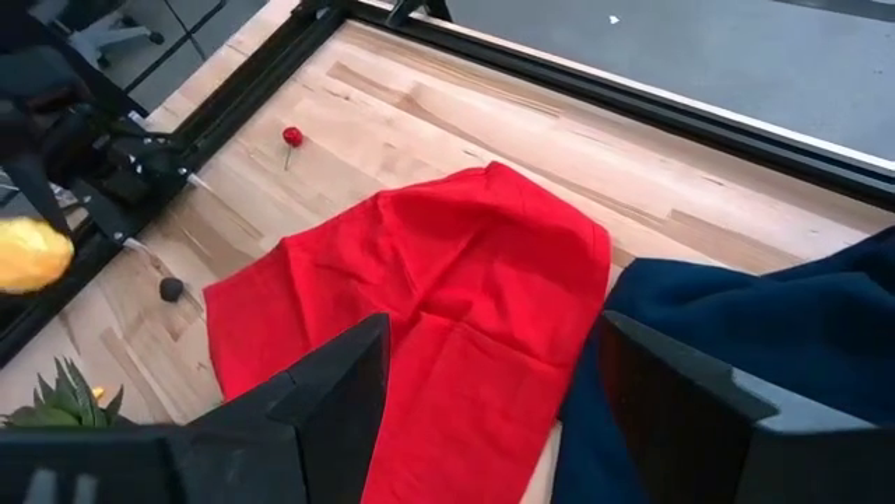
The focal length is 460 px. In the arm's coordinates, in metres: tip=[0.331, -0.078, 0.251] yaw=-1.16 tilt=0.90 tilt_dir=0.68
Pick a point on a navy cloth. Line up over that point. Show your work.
Navy cloth: at (797, 322)
Spot straight below the gripper: (583, 443)
Gap right in the picture: about 0.150 m
Gap up in the picture: about 0.069 m
Picture right, in the arm's axes = (cos(yaw), sin(yaw)) = (cos(-1.16), sin(-1.16)) = (0.399, -0.917)
Picture up, in the arm's axes = (-sin(yaw), cos(yaw)) = (0.917, 0.399)
Move = gap right * picture right + gap up * picture up = 0.150 * (0.399, -0.917) + 0.069 * (0.917, 0.399) = (0.123, -0.110) m
Target = tip + move = (0.331, -0.078) + (0.123, -0.110) = (0.454, -0.188) m
Length of the move = sqrt(0.123^2 + (-0.110)^2) = 0.165 m
Lined up already (within 0.02 m)? 0.165 >= 0.02, so no
